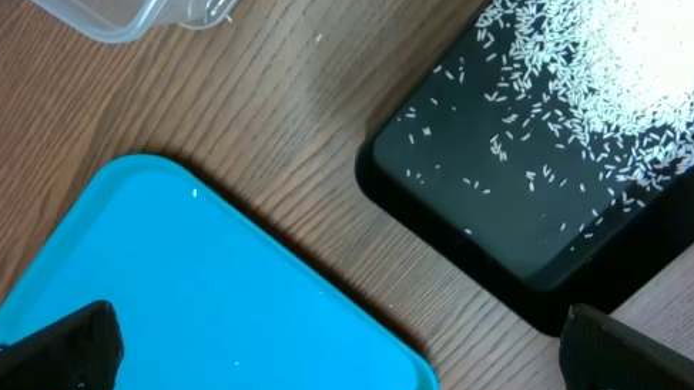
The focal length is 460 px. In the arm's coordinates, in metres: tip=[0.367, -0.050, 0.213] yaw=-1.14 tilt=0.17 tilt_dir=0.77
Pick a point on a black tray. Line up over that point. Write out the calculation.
Black tray: at (603, 265)
Going straight down, the gripper lands at: (358, 122)
Offset right in the picture ≈ 0.167 m
Offset up in the picture ≈ -0.092 m
Picture right, in the arm's axes = (cos(yaw), sin(yaw)) = (cos(-1.14), sin(-1.14)) = (0.418, -0.909)
Picture up, in the arm's axes = (-sin(yaw), cos(yaw)) = (0.909, 0.418)
Move = offset right × picture right + offset up × picture up = 0.167 × (0.418, -0.909) + (-0.092) × (0.909, 0.418) = (-0.014, -0.190) m
Goal = tip + move = (0.367, -0.050) + (-0.014, -0.190) = (0.353, -0.240) m
Distance to move = √((-0.014)² + (-0.190)²) = 0.191 m
Lined up before the move (within 0.02 m)? 0.191 ≥ 0.02, so no
